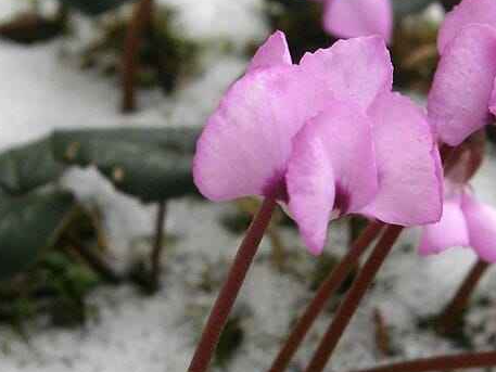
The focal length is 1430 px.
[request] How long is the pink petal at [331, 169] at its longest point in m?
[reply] 0.013
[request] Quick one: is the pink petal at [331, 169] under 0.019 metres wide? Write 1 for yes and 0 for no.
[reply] 1
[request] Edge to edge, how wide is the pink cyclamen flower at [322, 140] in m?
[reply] 0.021
